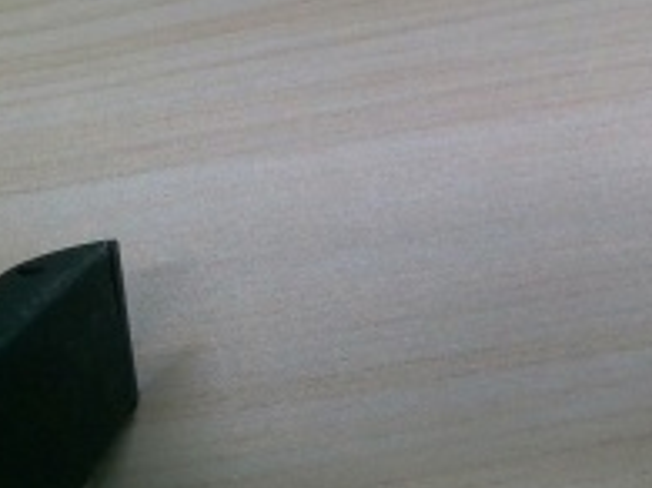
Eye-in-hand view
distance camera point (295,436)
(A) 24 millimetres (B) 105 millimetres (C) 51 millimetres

(B)

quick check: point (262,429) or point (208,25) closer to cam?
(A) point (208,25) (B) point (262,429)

(B)

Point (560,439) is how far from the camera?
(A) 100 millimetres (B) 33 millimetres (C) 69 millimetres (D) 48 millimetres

(A)

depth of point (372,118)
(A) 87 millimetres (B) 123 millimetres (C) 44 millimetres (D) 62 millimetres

(B)

